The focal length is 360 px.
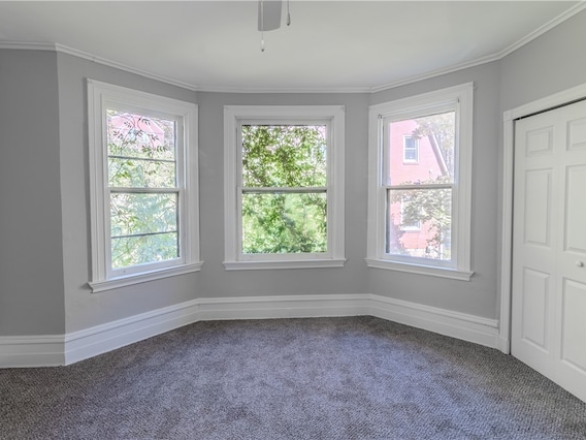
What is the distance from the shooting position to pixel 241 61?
304 cm

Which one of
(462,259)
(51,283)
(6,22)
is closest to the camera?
(6,22)

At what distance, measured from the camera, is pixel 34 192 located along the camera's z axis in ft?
8.87

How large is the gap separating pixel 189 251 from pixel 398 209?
2180 mm

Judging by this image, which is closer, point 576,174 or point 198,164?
point 576,174

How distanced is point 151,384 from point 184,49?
248 cm

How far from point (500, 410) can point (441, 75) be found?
2693 mm

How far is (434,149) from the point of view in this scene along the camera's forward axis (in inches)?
138

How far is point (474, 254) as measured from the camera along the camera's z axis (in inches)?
127

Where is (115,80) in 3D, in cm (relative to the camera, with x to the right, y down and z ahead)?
(-152, -119, 305)

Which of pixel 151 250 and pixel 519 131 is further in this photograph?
pixel 151 250

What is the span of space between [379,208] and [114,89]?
2.71 m

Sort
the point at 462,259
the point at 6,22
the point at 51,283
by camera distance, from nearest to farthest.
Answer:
the point at 6,22
the point at 51,283
the point at 462,259

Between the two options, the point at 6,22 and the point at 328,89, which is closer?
the point at 6,22

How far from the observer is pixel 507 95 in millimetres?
2939

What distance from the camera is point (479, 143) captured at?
10.3 ft

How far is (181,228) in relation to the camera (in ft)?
11.9

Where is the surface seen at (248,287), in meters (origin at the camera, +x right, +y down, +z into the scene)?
(-0.48, 0.72, 3.84)

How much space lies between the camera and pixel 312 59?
3.00 metres

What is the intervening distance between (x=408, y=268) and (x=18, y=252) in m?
3.36

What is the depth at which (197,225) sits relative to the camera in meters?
3.68

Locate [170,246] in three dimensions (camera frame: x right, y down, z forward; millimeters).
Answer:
(-1216, 261, 3570)

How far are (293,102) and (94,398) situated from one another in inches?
120
